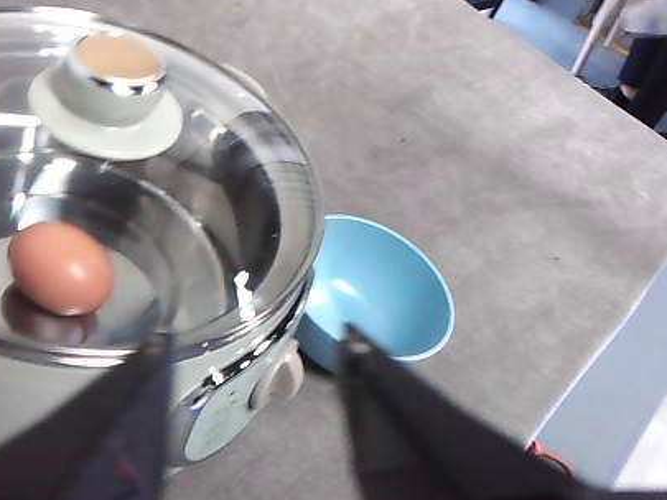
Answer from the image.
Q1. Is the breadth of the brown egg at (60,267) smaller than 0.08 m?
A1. yes

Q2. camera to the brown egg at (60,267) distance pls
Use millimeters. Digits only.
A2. 373

